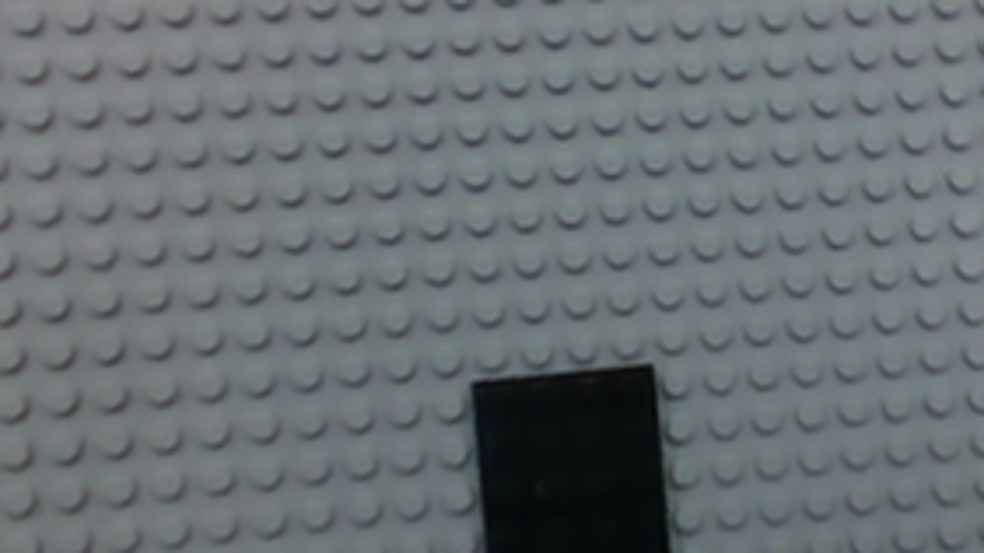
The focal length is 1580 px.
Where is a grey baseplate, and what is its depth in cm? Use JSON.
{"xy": [40, 155], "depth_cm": 26.5}
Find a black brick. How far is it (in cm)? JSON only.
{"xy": [576, 516], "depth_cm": 27.4}
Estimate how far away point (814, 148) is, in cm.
28.5
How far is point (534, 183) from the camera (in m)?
0.28
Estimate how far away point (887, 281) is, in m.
0.29
